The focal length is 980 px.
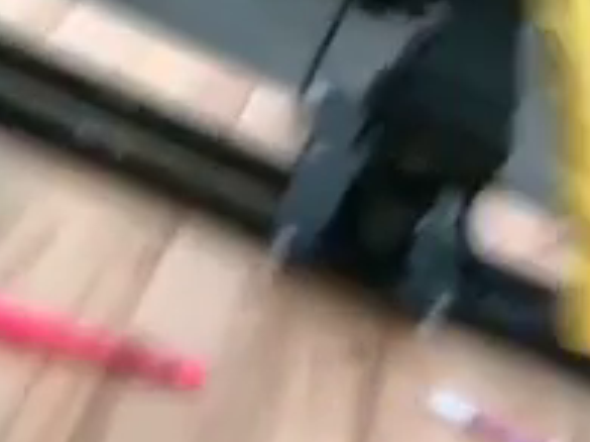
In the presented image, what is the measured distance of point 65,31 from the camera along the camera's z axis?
73.2cm

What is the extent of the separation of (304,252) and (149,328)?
12.2 cm

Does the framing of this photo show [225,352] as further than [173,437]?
Yes

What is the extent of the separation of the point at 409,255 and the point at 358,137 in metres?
0.10

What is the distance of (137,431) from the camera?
499 millimetres

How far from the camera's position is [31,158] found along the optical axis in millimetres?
628

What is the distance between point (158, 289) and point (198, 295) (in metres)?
0.02

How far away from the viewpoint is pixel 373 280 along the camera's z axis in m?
0.64

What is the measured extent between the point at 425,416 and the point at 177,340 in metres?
0.15

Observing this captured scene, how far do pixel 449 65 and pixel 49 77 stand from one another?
26.1 cm

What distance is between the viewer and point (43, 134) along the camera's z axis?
0.64 metres

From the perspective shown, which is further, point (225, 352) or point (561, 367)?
point (561, 367)

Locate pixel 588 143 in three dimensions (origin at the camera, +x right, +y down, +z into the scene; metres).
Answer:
(0.045, -0.012, 0.149)

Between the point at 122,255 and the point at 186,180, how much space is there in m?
0.07

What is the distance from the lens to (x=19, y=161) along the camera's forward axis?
0.62 meters

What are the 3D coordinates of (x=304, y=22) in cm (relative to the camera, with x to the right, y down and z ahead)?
(3.9, -55.6, 290.0)

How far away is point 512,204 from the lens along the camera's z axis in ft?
2.60

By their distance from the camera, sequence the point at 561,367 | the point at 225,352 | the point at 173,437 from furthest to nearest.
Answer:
the point at 561,367 > the point at 225,352 > the point at 173,437

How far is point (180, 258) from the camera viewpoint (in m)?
0.61

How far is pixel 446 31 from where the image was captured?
0.58m

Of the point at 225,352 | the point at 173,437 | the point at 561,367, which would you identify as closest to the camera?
the point at 173,437

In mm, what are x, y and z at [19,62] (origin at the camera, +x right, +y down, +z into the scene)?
(-169, -97, 671)
